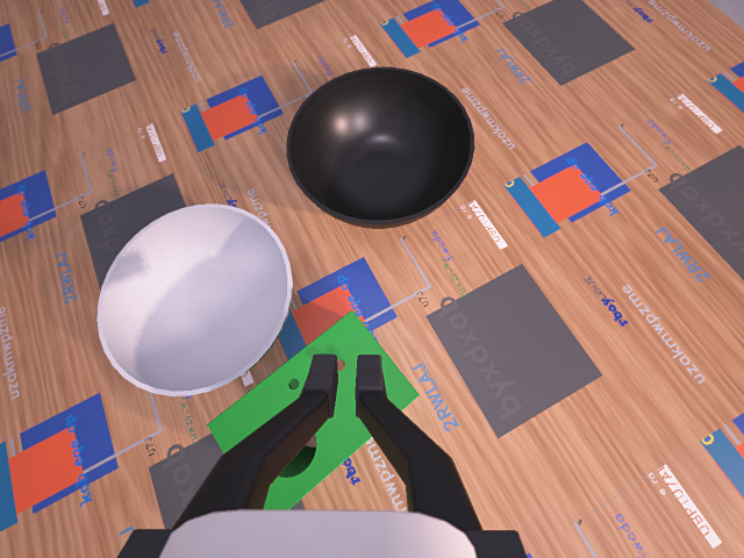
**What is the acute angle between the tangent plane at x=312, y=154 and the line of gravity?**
About 31 degrees.

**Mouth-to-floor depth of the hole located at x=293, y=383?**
About 0.4 centimeters.

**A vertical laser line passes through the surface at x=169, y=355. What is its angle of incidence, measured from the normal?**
About 41 degrees.

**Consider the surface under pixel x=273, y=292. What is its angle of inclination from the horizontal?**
About 35 degrees.

